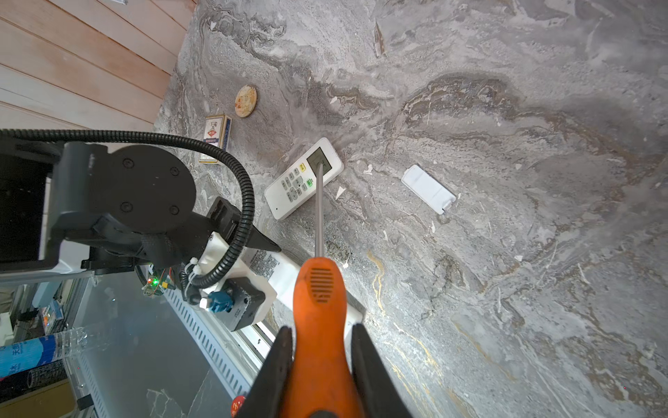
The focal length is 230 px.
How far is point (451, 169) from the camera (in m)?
0.266
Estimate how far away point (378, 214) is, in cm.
30.0
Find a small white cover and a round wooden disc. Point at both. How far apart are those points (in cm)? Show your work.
Small white cover: at (428, 189), depth ≈ 27.2 cm
Round wooden disc: at (245, 100), depth ≈ 43.2 cm
Offset across the image ≈ 31.0 cm
Depth offset = 43.2 − 27.2 = 16.0 cm
Total distance = √(offset across the image² + depth offset²) = √(31.0² + 16.0²) = 34.9 cm
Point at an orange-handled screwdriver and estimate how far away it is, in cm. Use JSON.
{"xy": [320, 289], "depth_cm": 8.9}
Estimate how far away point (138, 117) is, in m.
0.634
